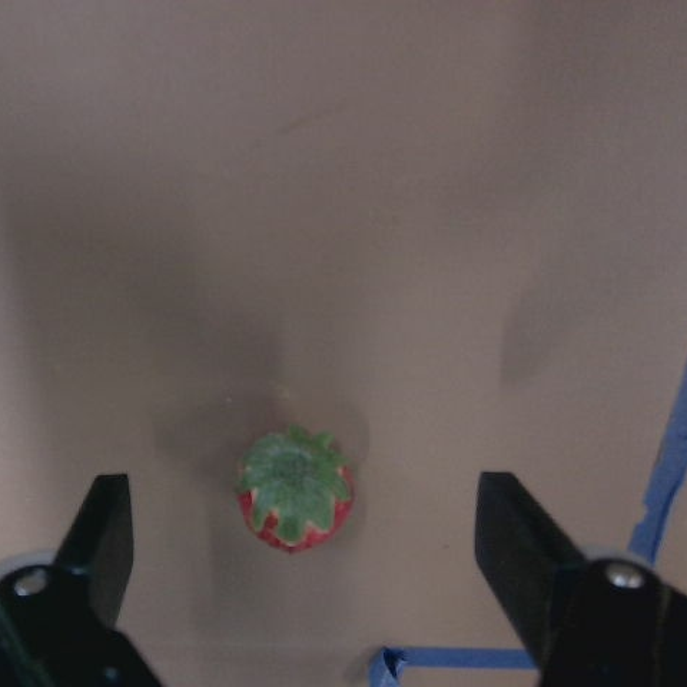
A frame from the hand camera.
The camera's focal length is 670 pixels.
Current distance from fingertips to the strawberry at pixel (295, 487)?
Distance from the claw tips to the strawberry at pixel (295, 487) is estimated at 1 cm.

